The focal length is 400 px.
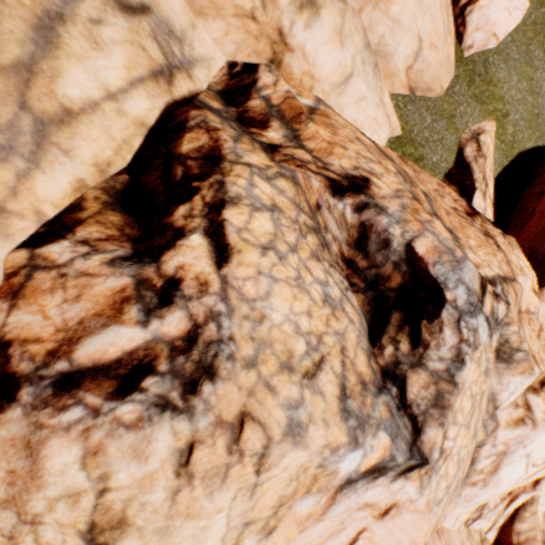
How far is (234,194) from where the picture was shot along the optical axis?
3.78m

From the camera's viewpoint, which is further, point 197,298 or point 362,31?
point 362,31

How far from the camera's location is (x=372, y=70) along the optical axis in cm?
697

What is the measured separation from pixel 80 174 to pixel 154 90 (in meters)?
1.50

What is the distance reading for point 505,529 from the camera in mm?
8563

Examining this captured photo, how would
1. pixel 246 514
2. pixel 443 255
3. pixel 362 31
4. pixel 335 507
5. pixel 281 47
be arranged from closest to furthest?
pixel 246 514 < pixel 335 507 < pixel 443 255 < pixel 281 47 < pixel 362 31

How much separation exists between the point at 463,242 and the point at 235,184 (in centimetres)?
356

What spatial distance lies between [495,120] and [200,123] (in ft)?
25.9

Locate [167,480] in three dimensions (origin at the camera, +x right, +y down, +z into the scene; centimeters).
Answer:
(-72, 145, 288)

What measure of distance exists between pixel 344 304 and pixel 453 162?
5.92 m

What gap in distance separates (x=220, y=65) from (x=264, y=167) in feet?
8.32

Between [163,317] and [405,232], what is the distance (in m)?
2.75

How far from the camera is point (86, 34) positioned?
4.09 m

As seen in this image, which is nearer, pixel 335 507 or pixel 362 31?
pixel 335 507

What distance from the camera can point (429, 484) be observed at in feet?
12.1

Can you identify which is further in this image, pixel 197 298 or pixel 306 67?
pixel 306 67

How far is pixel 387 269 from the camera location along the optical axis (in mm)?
4409

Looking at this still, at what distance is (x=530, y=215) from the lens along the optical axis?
8847 mm

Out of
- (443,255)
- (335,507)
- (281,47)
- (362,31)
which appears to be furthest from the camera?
(362,31)

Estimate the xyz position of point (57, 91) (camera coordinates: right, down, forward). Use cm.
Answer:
(-194, -166, 381)

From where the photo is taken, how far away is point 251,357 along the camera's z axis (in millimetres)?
3084

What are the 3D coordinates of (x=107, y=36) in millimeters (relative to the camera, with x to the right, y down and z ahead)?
(-1691, -2458, 4278)

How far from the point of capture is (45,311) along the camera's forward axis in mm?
3153
